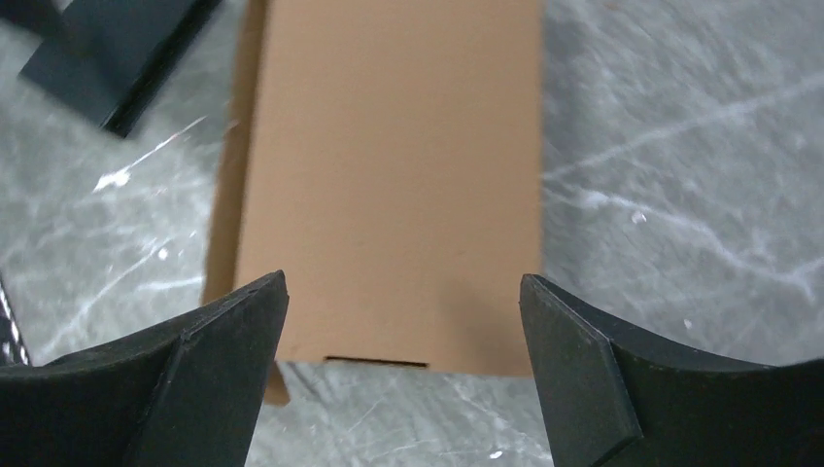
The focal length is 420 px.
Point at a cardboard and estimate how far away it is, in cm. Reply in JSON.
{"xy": [379, 197], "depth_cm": 25.4}
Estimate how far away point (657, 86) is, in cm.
30.6
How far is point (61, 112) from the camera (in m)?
0.371
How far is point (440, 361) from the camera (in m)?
0.233
